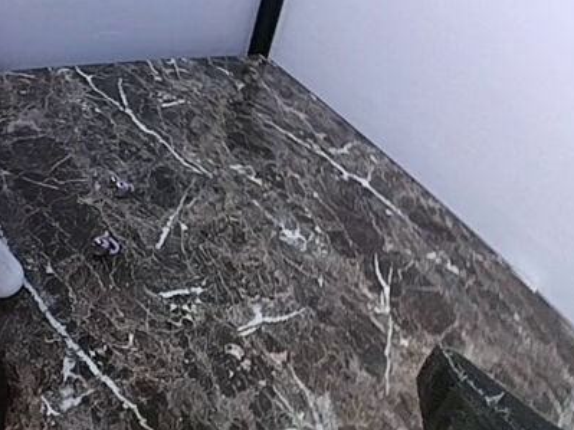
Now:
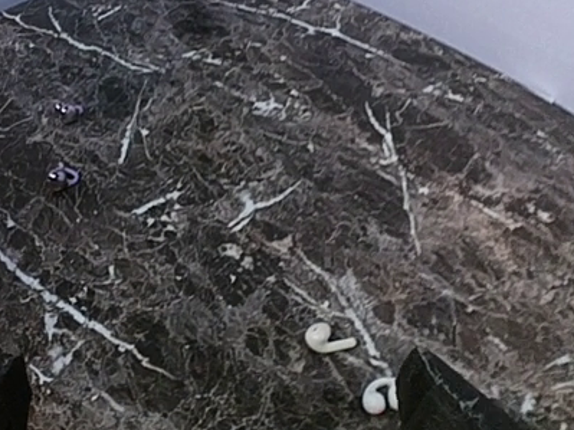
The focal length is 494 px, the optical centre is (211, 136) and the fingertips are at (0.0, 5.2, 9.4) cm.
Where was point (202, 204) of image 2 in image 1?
[219, 305]
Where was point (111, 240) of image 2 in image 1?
[136, 313]
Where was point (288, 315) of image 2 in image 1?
[269, 416]
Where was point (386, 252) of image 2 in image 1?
[360, 386]
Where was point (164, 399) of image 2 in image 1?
out of view
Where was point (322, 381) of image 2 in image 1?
out of view
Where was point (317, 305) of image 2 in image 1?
[294, 414]
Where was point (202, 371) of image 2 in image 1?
out of view
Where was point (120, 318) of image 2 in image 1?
[129, 380]
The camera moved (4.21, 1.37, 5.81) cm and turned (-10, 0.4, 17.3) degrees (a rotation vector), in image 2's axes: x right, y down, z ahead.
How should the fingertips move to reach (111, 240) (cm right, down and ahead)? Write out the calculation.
Match in image 1: (136, 313)
Lens distortion: small
Without the rotation = (136, 313) rotated by (10, -0.4, -17.3) degrees = (177, 236)
Disparity in x = 177 - 111 = 66 px
Pixels from centre = 177 - 211 = -34 px
Depth = (focal length * move right - pixels from centre * move ahead) / disparity = (494 * 4.21 - (-34) * 5.81) / 66 = (2079.74 - (-197.54)) / 66 = 2277.28 / 66 = 34.5 cm
Right of the camera: about -7.2 cm
Down from the camera: about 7.5 cm
From the fingertips = (right, down, depth) - fingertips = (-7.2, 7.5, 34.5) - (0.0, 5.2, 9.4) = (-7.2, 2.3, 25.1) cm
Between the fingers? no
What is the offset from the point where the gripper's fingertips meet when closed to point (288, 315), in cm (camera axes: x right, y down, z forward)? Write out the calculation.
Match in image 1: (269, 416)
Lens distortion: too large to triangulate
Estimated depth: about 29.1 cm
Right of the camera: about 4.8 cm
Down from the camera: about 11.2 cm
From the fingertips = (right, down, depth) - fingertips = (4.8, 11.2, 29.1) - (0.0, 5.2, 9.4) = (4.8, 6.0, 19.7) cm
Between the fingers? no
